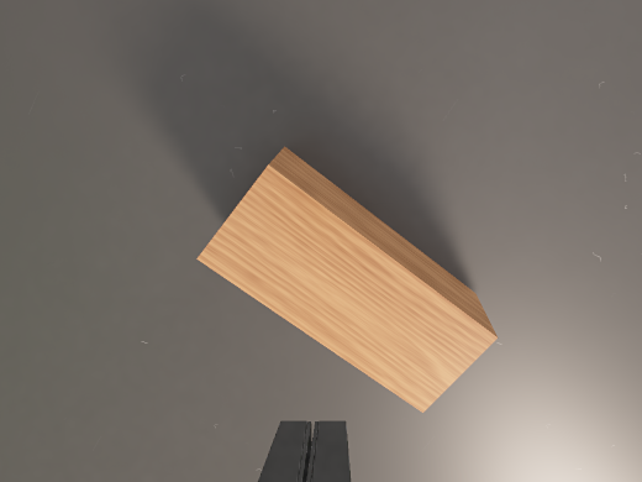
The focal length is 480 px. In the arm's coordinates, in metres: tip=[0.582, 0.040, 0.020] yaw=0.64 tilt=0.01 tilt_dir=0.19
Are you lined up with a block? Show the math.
Block: at (350, 282)
Going straight down, the gripper lands at: (334, 283)
Gap right in the image ≈ 0.006 m
Gap up in the image ≈ 0.001 m
Image right, in the arm's axes = (cos(yaw), sin(yaw)) = (cos(0.64), sin(0.64)) = (0.802, 0.597)
Image up, in the arm's axes = (-sin(yaw), cos(yaw)) = (-0.597, 0.802)
Move = gap right * image right + gap up * image up = 0.006 * (0.802, 0.597) + 0.001 * (-0.597, 0.802) = (0.004, 0.004) m
Goal = tip + move = (0.582, 0.040) + (0.004, 0.004) = (0.586, 0.044) m
Length of the move = sqrt(0.004^2 + 0.004^2) = 0.006 m
Lined up (within 0.02 m)? 0.006 < 0.02, so yes
